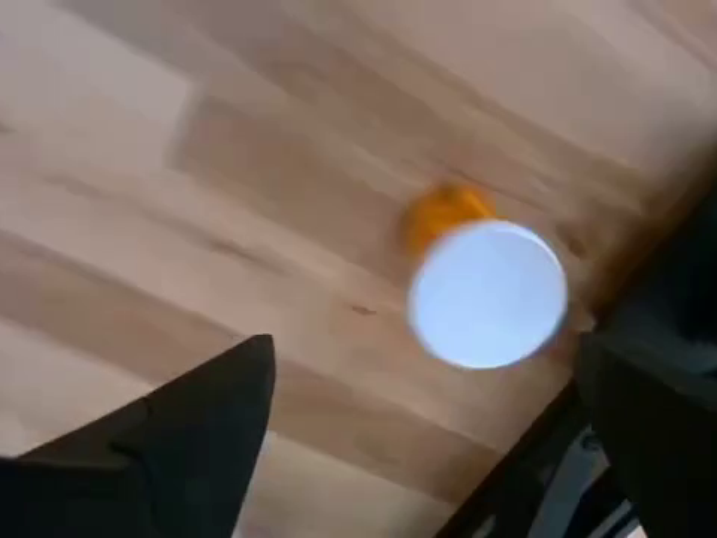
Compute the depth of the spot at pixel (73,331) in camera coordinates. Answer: Approx. 0.217 meters
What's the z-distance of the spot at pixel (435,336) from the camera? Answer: Approx. 0.146 meters
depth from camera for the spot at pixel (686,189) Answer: Approx. 0.190 meters
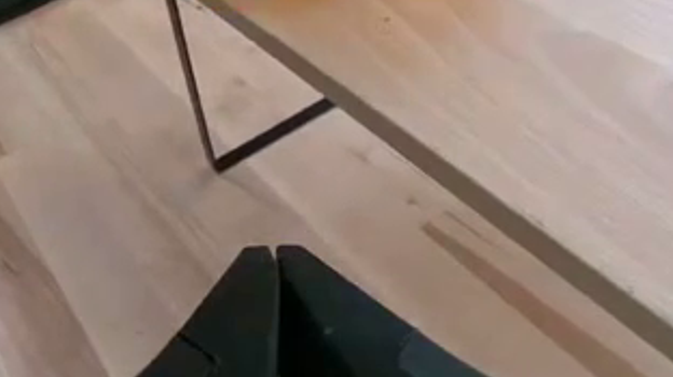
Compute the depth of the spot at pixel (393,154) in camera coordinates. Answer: Approx. 0.430 meters
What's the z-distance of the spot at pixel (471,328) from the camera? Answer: Approx. 0.349 meters
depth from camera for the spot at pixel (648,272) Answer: Approx. 0.190 meters
